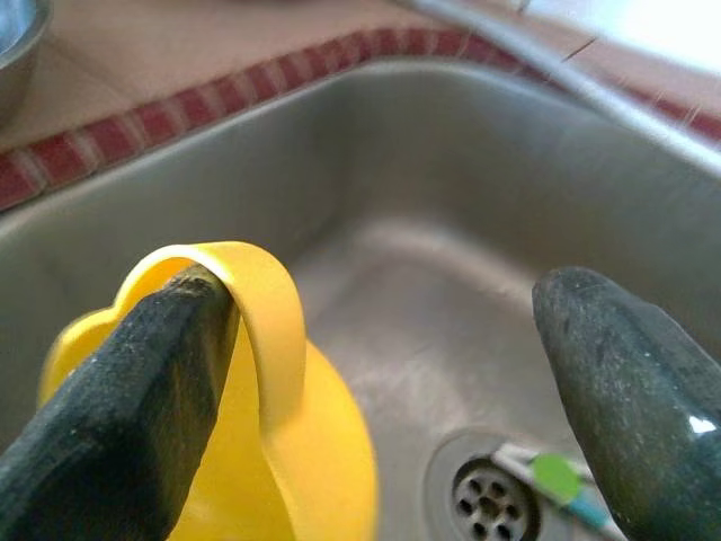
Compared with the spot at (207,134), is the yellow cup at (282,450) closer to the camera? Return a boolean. True
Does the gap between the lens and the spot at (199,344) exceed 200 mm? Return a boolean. False
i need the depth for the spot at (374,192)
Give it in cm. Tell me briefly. The depth of the spot at (374,192) is 32.2 cm.
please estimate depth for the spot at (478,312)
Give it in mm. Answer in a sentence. Along the camera's viewing axis, the spot at (478,312) is 326 mm out.
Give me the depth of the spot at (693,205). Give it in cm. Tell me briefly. The depth of the spot at (693,205) is 23.0 cm.
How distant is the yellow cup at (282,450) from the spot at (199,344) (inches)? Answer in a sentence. A straight line from the spot at (199,344) to the yellow cup at (282,450) would be 1.4 in long.
